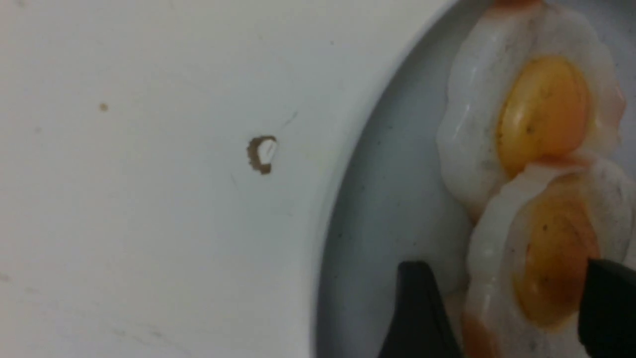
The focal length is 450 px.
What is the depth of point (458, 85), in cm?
11.9
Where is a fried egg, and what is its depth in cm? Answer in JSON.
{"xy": [535, 107], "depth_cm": 12.2}
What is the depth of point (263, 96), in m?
0.112
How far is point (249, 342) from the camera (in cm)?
11.7
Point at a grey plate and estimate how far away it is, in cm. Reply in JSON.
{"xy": [400, 222], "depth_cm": 12.4}
